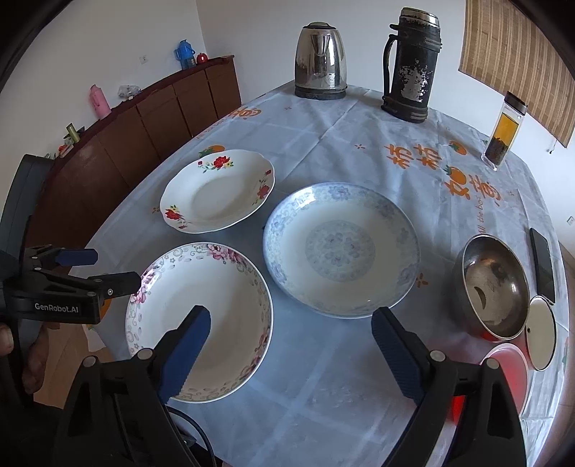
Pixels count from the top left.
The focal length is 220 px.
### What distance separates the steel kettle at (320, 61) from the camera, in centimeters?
About 44.1cm.

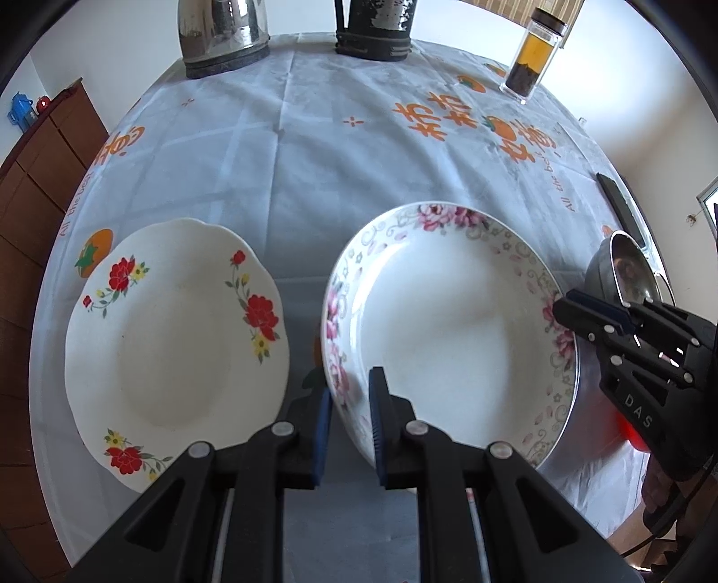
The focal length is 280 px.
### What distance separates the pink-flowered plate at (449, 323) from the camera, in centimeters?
About 15.9cm.

